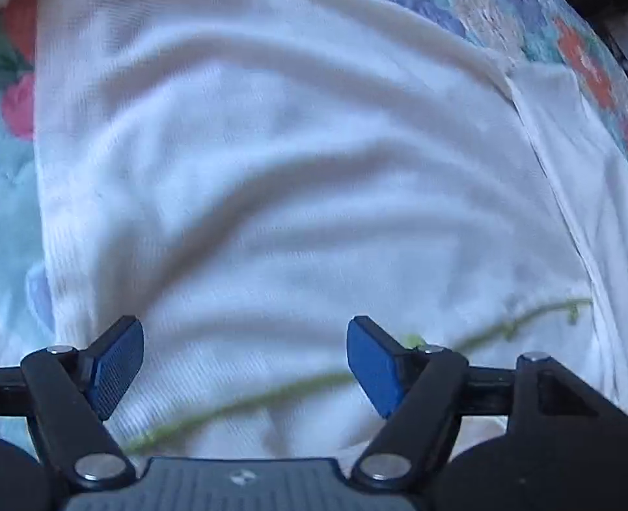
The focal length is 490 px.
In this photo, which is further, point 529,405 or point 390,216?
point 390,216

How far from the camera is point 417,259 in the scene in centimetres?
27.2

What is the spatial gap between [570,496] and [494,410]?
3.7 centimetres

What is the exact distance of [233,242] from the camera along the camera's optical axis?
210 millimetres

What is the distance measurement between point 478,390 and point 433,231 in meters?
0.201

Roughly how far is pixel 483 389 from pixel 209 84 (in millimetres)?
192

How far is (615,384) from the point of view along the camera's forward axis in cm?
40.0

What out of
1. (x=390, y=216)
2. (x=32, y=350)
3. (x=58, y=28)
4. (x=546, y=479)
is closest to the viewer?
(x=546, y=479)

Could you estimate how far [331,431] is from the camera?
0.212 meters

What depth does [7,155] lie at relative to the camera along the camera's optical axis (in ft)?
0.566

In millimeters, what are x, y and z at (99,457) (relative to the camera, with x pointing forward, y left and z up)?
(62, 30, -30)

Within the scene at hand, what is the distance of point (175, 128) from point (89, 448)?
6.58 inches

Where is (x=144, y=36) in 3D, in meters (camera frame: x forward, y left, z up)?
(0.210, 0.081, 0.107)

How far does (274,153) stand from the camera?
22.7cm

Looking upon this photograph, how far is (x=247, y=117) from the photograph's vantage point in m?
0.229

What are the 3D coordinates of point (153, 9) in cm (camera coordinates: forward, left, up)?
(21.5, 7.9, 12.5)

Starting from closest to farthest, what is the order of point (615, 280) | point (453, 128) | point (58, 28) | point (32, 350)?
1. point (32, 350)
2. point (58, 28)
3. point (453, 128)
4. point (615, 280)

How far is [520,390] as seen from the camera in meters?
0.085

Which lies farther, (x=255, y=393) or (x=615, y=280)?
(x=615, y=280)

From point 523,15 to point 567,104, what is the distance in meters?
0.169

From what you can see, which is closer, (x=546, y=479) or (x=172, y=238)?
(x=546, y=479)

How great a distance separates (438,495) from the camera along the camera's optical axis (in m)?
0.059

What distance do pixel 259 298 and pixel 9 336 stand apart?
10.5 cm
